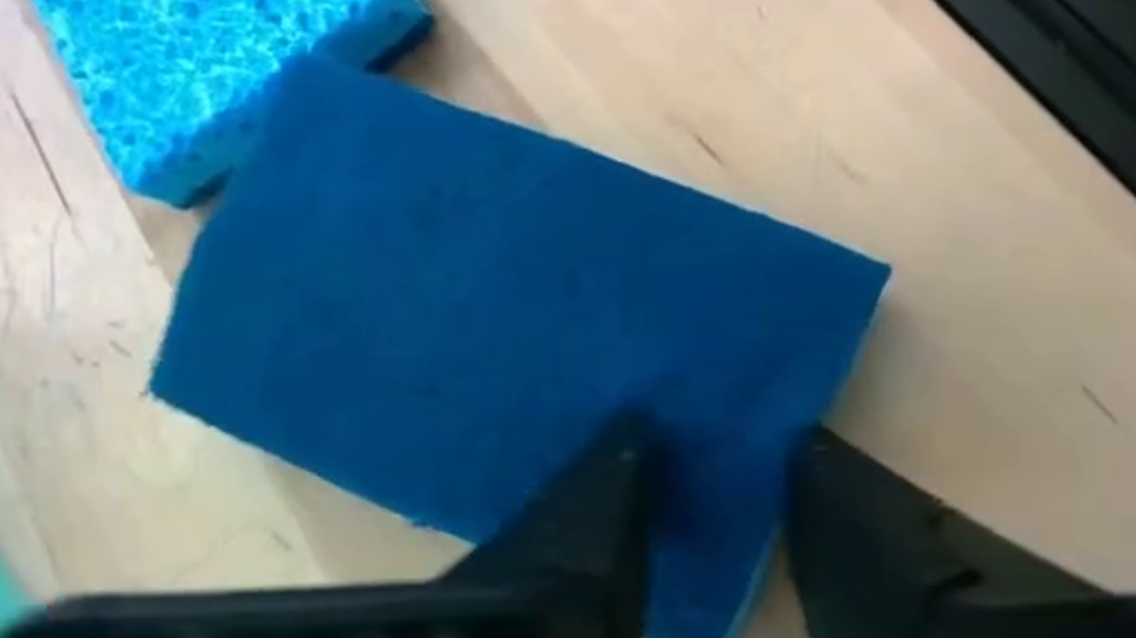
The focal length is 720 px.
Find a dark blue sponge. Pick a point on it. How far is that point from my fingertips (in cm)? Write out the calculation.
Where the fingertips would meet: pixel (726, 445), depth ≈ 11.0 cm
Dark blue sponge: pixel (463, 289), depth ≈ 10.0 cm
Ahead = object depth − fingertip depth = 10.0 − 11.0 = -1.0 cm
Right of the fingertips ≈ -3.7 cm
Down from the fingertips ≈ -2.3 cm
Distance = √(ahead² + right² + down²) = √((-1.0)² + (-3.7)² + (-2.3)²) = 4.5 cm
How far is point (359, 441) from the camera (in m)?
0.10
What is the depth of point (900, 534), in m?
0.07
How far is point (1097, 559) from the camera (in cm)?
10.3
